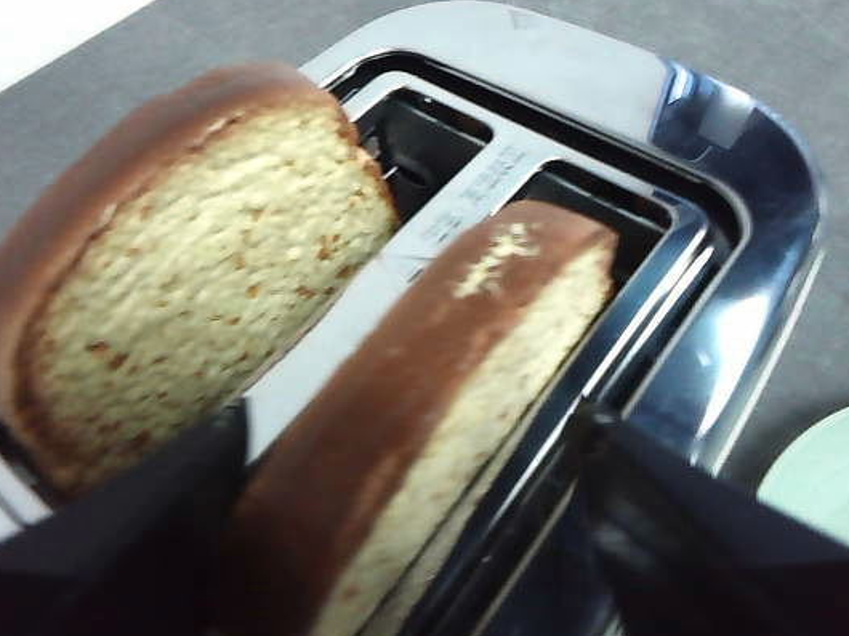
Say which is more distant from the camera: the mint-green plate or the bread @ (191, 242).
The farther one is the mint-green plate.
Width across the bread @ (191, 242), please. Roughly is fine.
62 millimetres, roughly.
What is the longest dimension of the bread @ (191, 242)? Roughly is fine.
101 millimetres or so.
